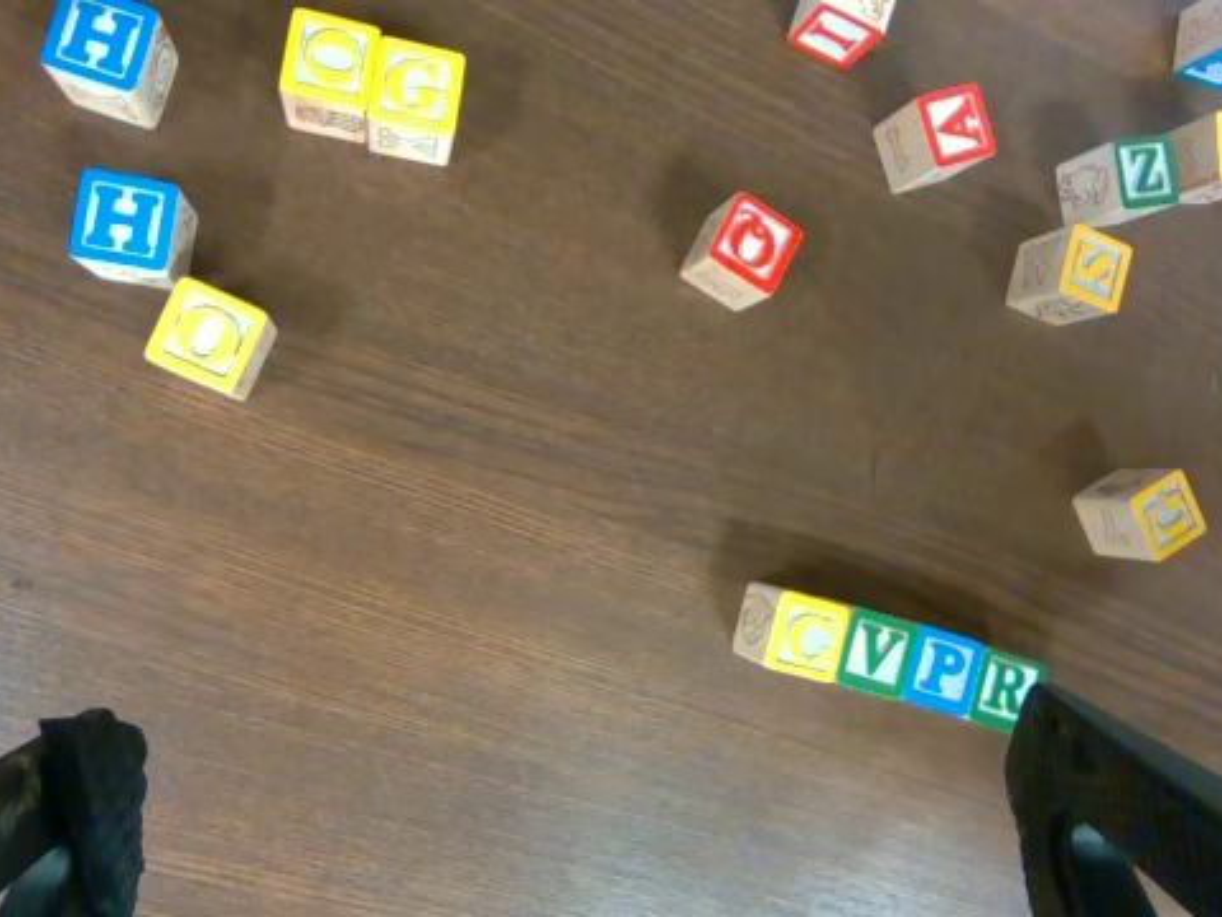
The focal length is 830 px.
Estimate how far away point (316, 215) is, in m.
0.31
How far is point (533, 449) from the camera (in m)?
0.32
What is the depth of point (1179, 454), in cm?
39.0
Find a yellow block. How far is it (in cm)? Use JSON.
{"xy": [212, 332], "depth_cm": 27.3}
